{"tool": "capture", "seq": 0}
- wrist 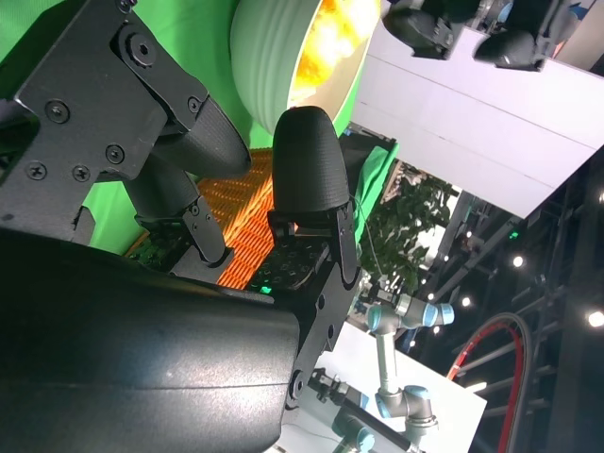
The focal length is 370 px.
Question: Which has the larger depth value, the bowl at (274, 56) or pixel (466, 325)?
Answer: pixel (466, 325)

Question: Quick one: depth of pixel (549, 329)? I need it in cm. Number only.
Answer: 397

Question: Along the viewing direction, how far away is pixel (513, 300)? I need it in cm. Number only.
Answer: 495

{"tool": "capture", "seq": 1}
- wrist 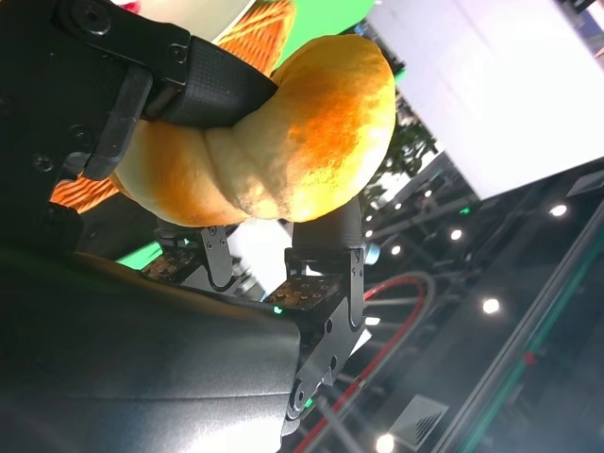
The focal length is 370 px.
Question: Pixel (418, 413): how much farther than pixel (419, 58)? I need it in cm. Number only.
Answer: 87

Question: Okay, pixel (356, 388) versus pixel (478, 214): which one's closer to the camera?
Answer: pixel (356, 388)

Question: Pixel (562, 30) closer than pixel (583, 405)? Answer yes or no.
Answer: Yes.

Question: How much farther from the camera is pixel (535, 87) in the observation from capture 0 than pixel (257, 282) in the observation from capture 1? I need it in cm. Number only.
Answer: 52

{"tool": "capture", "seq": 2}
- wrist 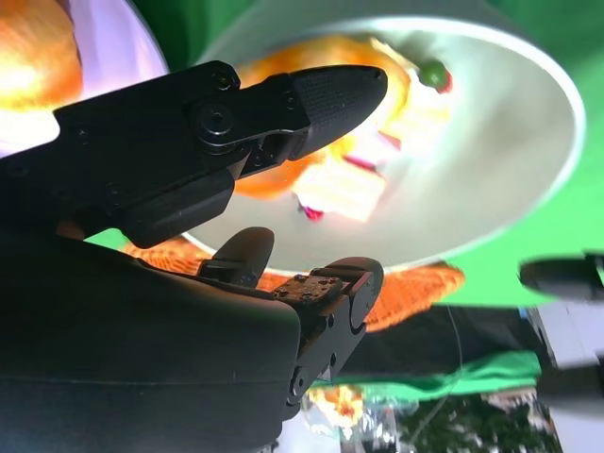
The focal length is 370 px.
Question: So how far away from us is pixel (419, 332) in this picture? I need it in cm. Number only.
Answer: 93

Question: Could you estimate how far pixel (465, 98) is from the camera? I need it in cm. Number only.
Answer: 22

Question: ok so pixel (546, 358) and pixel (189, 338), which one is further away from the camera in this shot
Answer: pixel (546, 358)

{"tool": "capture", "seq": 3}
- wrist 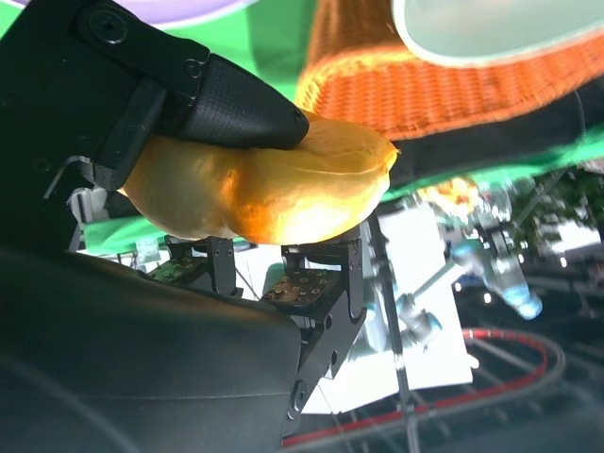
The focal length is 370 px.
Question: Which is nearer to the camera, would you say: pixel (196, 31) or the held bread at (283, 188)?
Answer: held bread at (283, 188)

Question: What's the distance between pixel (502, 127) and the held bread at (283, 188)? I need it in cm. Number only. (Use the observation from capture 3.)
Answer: 92

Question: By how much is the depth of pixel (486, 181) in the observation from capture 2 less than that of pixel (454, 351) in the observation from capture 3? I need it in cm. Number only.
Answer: 158

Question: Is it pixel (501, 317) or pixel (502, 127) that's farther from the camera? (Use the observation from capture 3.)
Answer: pixel (501, 317)

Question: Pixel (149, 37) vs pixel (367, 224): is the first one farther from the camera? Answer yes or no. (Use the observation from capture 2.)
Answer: No.

